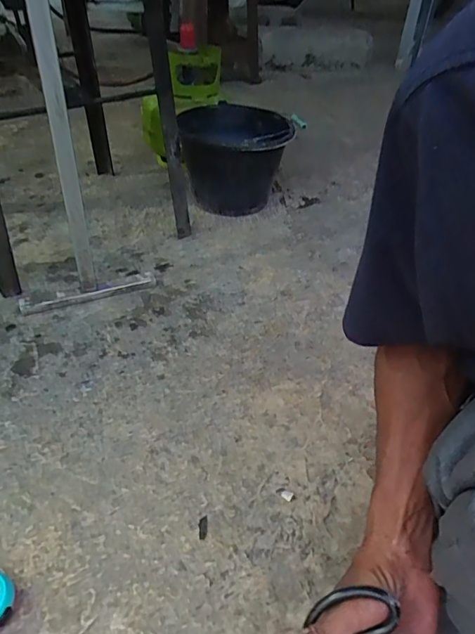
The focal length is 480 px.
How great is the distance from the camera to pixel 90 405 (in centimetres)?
71.3

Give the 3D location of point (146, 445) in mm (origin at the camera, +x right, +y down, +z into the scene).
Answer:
(-126, 178, 662)

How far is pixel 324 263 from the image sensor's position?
1.000 m

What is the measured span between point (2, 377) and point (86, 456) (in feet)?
0.697

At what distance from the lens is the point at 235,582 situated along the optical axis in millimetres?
539

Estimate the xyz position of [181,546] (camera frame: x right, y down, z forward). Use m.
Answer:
(-0.066, 0.272, 0.566)

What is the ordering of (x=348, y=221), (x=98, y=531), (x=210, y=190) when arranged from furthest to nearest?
(x=348, y=221) > (x=210, y=190) > (x=98, y=531)

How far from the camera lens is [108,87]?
1.345 m

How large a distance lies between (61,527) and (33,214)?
756mm

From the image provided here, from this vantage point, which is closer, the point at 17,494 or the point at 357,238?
the point at 17,494

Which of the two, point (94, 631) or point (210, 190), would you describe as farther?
point (210, 190)

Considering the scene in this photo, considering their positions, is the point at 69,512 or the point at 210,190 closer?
the point at 69,512

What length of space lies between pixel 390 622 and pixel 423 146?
355 mm

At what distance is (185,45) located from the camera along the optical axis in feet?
3.635

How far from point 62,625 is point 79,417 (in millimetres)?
266

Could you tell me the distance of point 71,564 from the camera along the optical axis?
546 mm

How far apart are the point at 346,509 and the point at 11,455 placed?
0.449 metres

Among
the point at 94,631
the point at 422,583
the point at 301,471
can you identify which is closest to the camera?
the point at 422,583

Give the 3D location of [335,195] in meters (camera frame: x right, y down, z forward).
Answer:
(0.252, -0.314, 1.229)

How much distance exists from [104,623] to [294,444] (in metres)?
0.313

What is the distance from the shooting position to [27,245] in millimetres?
1002

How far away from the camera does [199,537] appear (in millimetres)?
574

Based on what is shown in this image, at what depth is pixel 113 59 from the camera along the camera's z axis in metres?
2.000
